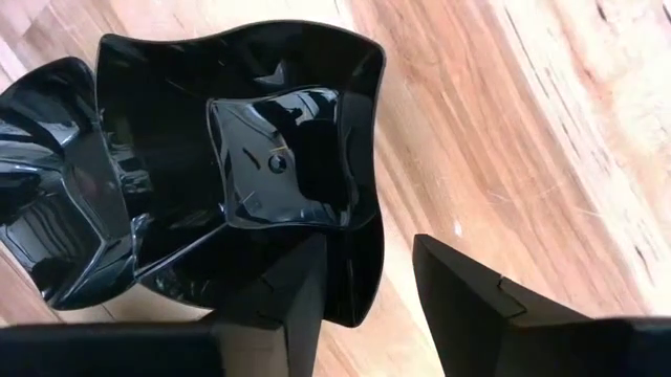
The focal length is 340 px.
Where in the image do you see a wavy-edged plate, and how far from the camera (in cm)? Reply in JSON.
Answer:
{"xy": [252, 157], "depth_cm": 13.3}

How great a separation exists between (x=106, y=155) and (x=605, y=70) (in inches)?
7.30

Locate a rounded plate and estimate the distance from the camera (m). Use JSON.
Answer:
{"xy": [47, 199], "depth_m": 0.147}

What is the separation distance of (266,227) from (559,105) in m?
0.115

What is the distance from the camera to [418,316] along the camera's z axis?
14.8 centimetres

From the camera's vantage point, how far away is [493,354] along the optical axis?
61 mm

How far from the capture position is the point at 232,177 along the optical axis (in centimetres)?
13.7

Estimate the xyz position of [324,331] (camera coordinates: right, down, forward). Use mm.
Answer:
(-8, 67, 159)

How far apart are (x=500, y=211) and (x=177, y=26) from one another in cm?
14.2

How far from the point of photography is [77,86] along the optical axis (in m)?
0.132

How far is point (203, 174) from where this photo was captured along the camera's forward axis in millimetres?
138

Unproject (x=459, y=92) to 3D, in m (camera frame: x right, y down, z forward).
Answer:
(0.041, -0.033, 0.117)

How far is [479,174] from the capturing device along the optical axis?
124 millimetres

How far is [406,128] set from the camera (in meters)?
0.124

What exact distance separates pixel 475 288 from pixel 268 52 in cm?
10.2

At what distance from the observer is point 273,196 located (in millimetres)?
137

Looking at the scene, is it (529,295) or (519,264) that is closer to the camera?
(529,295)

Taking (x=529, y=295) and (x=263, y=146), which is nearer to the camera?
(x=529, y=295)
